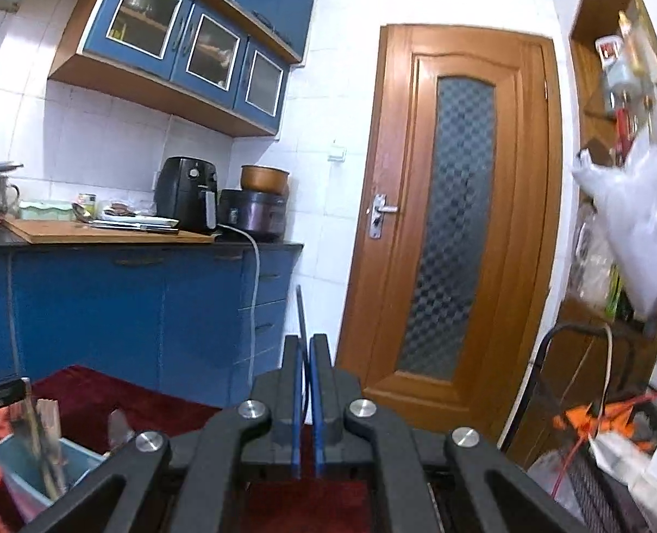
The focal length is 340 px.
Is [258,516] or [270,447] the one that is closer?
[270,447]

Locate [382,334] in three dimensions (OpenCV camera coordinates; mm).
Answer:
(227, 284, 1364)

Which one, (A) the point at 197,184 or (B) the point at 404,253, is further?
(B) the point at 404,253

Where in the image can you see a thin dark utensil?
(301, 311)

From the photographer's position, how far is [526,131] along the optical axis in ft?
3.675

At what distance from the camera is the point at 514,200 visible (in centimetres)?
116.6

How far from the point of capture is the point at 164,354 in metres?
0.934

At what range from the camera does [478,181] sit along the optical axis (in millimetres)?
1216

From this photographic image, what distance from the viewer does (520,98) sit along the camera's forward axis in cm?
110.8

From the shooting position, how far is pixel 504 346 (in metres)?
1.209

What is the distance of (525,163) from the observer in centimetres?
113.6

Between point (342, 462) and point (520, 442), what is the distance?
138.0 cm

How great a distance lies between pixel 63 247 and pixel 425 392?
1.388 meters

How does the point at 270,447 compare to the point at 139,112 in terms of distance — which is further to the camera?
the point at 139,112

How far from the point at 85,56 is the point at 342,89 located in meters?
1.149

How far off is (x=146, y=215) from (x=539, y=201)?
59.54 inches

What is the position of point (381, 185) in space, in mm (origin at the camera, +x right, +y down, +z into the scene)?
(219, -327, 1315)

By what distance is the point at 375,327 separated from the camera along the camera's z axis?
53.92 inches
